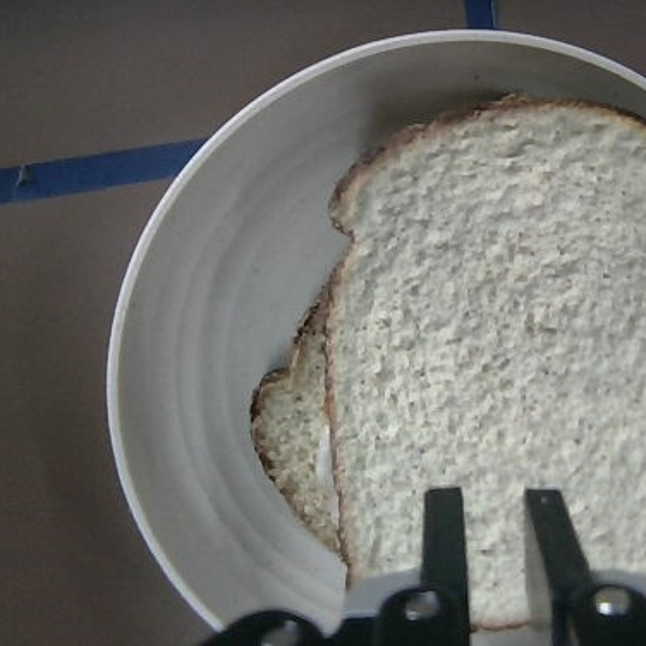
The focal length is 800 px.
What left-right and up-down translation of the end effector aligns it with the bread near 524,335, leaving depth alone?
right by 1.2 cm; up by 3.0 cm
How much does the wrist need to advance for the fingertips to be even with the bread near 524,335?
5.2 cm
